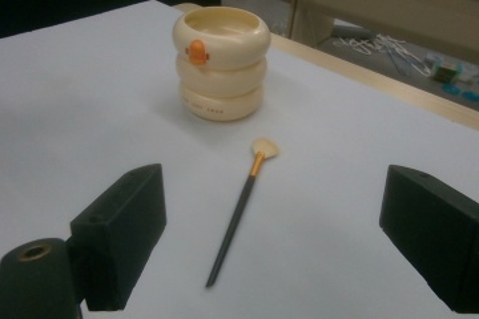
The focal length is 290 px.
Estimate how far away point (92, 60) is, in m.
0.424
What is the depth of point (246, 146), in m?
0.315
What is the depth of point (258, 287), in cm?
21.0
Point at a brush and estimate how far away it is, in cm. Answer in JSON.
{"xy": [241, 212], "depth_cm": 25.1}
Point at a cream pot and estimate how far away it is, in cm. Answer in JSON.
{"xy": [222, 61], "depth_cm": 28.2}
